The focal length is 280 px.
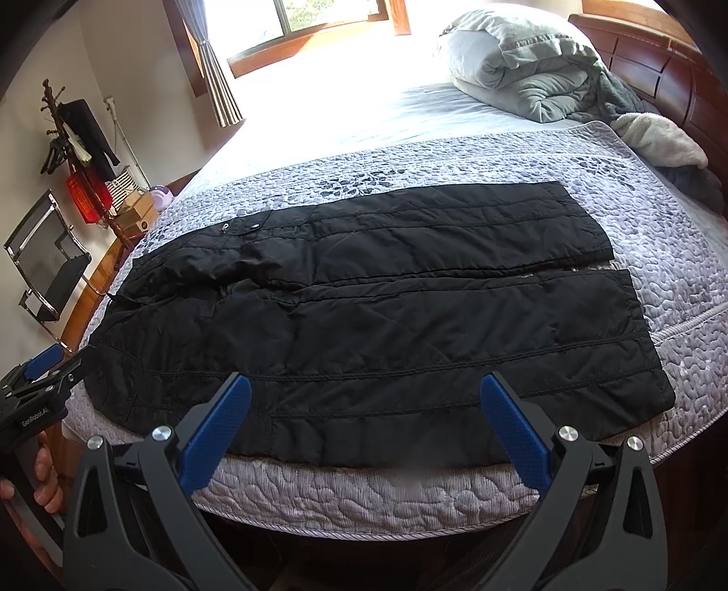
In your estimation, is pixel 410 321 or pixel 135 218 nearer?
pixel 410 321

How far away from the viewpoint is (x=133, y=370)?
1.015ft

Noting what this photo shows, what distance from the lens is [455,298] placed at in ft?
0.970

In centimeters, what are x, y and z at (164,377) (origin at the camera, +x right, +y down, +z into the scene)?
(-27.2, 10.7, 29.5)

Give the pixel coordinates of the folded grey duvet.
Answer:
(514, 68)

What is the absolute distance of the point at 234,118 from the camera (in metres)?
1.560

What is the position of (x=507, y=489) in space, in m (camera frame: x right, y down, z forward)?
(0.124, 0.167, 0.179)

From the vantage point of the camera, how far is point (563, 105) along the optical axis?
0.610m

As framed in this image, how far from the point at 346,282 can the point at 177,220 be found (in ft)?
2.043

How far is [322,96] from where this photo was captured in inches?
54.30

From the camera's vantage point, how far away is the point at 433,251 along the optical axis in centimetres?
34.1

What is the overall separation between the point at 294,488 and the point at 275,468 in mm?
27

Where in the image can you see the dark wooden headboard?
[664,77]

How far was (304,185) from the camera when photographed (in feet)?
1.929

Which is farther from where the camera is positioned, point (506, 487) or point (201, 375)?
point (201, 375)

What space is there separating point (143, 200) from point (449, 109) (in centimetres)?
236.2

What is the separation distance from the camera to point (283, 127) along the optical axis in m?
1.041

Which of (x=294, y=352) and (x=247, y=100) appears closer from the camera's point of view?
(x=294, y=352)

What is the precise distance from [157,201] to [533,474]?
2837 millimetres
